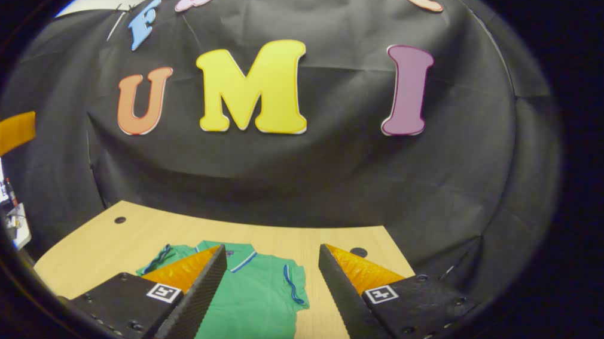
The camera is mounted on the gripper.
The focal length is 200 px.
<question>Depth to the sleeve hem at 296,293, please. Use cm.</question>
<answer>35.6 cm</answer>
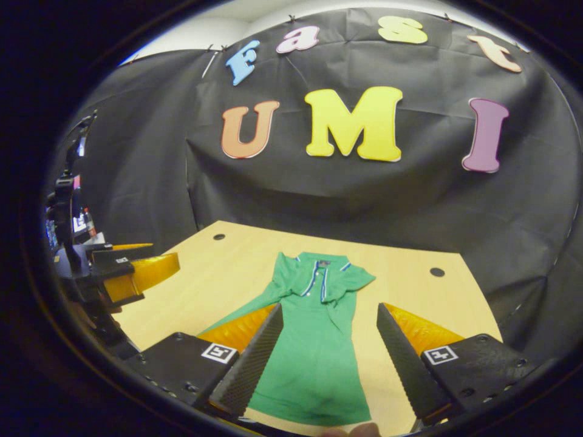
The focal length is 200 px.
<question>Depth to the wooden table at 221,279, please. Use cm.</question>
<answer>53.3 cm</answer>
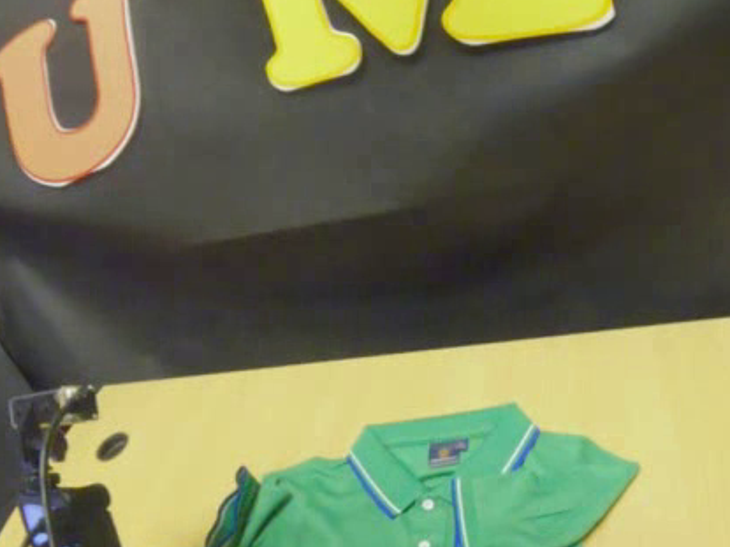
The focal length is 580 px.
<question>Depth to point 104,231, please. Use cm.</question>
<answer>73.4 cm</answer>
